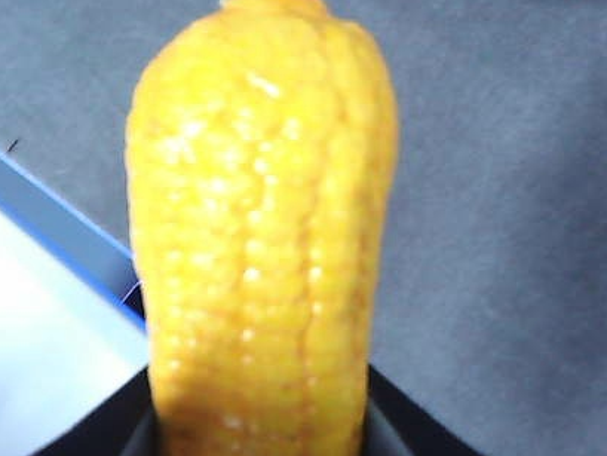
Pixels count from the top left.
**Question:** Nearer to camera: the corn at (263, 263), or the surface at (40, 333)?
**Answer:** Pretty sure it's the corn at (263, 263).

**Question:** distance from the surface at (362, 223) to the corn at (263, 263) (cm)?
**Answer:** The distance is about 1.6 cm.

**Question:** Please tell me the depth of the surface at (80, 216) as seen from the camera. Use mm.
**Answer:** Around 350 mm.

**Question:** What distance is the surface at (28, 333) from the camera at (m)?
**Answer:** Roughly 0.344 m from the viewpoint.

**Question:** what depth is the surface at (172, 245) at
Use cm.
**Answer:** Roughly 9.1 cm.

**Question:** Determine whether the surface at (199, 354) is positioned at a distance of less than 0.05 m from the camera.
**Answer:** No

